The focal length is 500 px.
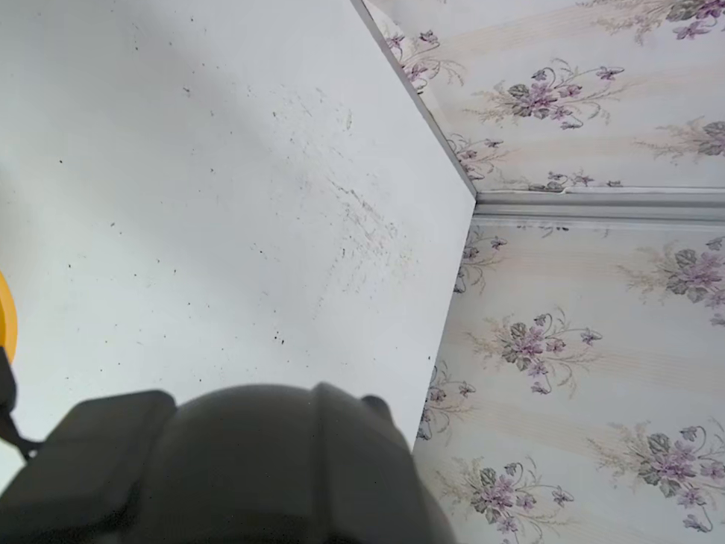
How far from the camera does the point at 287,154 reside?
0.46 meters

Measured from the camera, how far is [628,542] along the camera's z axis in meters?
0.68

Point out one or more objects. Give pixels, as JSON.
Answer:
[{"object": "black tape measure", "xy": [239, 511]}]

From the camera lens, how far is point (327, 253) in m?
0.53

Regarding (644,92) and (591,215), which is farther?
(591,215)

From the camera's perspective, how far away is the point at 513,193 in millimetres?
880

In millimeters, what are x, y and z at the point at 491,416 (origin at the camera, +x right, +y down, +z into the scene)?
(188, 208, 805)

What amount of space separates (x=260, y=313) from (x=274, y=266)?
43 mm

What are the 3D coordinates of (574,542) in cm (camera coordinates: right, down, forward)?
(26.8, 33.2, 70.3)

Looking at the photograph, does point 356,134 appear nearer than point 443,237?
Yes

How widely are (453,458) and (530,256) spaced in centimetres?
32.6

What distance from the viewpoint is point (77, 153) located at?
0.30 meters

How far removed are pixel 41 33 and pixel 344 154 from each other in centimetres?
31.6

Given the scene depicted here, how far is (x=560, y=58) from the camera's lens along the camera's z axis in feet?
2.01

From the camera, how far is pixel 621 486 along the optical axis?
70.6cm

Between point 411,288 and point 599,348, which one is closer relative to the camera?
point 411,288

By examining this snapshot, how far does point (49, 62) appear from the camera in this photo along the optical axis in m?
0.28

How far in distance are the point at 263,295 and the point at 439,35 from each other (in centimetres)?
36.6
